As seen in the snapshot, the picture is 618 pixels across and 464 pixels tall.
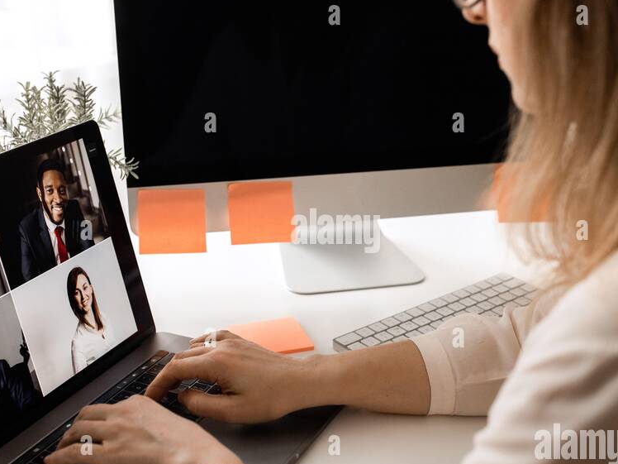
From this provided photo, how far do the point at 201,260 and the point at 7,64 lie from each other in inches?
42.3

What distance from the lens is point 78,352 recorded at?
35.0 inches

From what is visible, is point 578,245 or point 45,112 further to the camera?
point 45,112

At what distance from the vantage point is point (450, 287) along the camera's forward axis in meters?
1.17

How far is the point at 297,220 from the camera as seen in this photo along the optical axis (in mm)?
1174

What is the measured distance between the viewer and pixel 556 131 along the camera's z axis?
2.09 feet

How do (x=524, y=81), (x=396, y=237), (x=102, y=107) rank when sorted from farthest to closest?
(x=102, y=107)
(x=396, y=237)
(x=524, y=81)

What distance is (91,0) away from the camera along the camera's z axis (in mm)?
2161

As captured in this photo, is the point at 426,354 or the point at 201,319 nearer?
the point at 426,354

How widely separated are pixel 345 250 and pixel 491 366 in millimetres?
425

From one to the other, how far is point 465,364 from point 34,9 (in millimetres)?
1561

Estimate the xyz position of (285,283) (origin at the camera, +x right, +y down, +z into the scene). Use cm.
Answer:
(-3, 7, 119)

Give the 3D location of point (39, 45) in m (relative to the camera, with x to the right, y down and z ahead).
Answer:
(-0.64, -0.44, 2.10)

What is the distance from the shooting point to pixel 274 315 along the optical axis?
1102 mm

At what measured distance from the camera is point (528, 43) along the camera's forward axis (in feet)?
1.99

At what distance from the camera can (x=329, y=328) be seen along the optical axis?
1.06 meters

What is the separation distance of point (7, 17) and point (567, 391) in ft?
6.19

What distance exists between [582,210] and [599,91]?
10cm

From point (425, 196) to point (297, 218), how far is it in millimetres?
183

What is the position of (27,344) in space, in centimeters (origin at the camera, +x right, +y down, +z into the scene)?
(-27, 11, 82)

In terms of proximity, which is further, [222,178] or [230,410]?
[222,178]

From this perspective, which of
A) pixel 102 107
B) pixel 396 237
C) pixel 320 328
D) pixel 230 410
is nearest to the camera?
pixel 230 410

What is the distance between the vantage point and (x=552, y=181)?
68 cm
